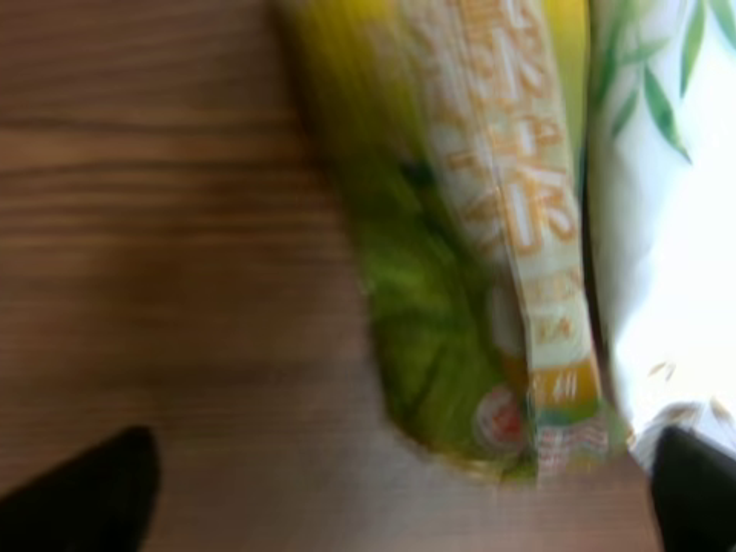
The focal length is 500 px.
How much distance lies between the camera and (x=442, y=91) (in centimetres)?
7.6

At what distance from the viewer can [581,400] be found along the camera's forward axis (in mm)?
86

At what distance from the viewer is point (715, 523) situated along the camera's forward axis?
0.066 metres

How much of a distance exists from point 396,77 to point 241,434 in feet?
0.379

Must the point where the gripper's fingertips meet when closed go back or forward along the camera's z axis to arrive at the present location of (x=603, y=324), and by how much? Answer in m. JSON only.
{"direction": "forward", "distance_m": 0.022}

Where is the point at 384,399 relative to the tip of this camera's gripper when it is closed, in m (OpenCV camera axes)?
(0.000, 0.002, 0.052)

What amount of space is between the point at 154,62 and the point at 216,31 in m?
0.017

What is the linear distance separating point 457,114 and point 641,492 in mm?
73

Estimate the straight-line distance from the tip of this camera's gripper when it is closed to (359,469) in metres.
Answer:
0.065

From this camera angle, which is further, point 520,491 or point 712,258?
point 520,491

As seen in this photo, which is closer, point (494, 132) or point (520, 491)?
point (494, 132)

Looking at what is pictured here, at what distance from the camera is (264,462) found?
6.05 inches

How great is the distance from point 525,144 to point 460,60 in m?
0.016

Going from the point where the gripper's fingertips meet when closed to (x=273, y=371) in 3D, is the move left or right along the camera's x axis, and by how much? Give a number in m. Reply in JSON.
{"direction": "left", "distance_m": 0.032}

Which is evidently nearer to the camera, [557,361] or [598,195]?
[557,361]

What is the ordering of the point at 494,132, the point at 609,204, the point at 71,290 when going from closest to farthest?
the point at 494,132 < the point at 609,204 < the point at 71,290

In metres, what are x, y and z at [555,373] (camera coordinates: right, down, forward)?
(0.032, 0.016, 0.082)

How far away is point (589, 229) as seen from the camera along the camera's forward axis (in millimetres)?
114

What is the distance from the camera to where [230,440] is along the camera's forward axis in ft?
0.498

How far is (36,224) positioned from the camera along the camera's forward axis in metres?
0.135

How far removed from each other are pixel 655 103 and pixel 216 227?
0.346 feet

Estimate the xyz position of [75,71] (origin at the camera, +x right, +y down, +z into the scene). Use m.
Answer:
(-0.071, -0.050, 0.124)

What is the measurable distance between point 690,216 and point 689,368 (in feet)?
0.118

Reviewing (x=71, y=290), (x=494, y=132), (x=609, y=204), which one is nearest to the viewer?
(x=494, y=132)

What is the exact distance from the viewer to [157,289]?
13.9 centimetres

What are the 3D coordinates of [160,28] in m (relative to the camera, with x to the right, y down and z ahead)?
(-0.049, -0.059, 0.121)

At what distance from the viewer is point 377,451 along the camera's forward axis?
15.2 cm
